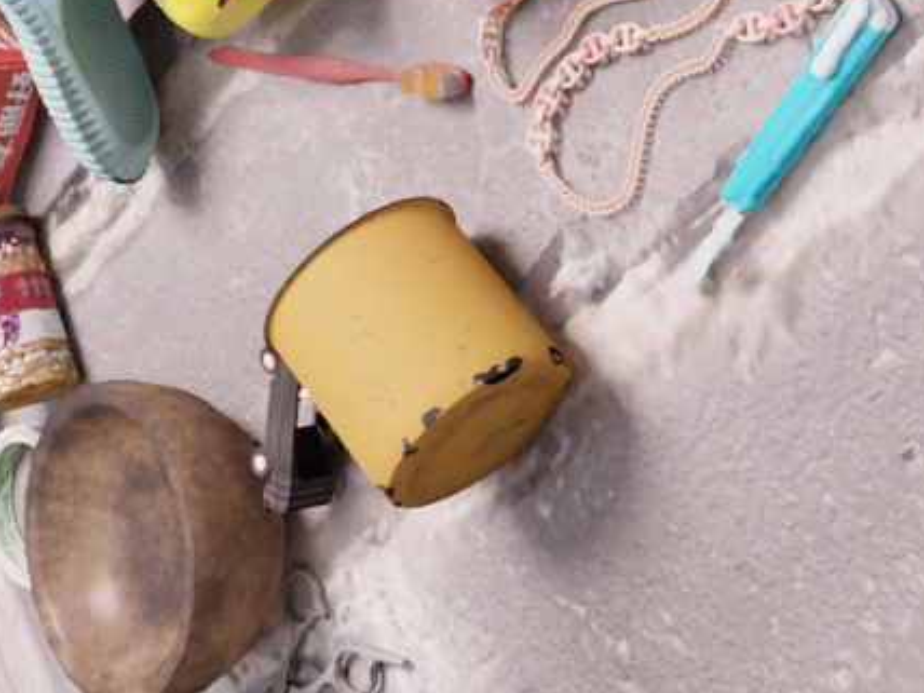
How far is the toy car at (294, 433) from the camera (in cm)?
94.2
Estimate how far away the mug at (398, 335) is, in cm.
85.4
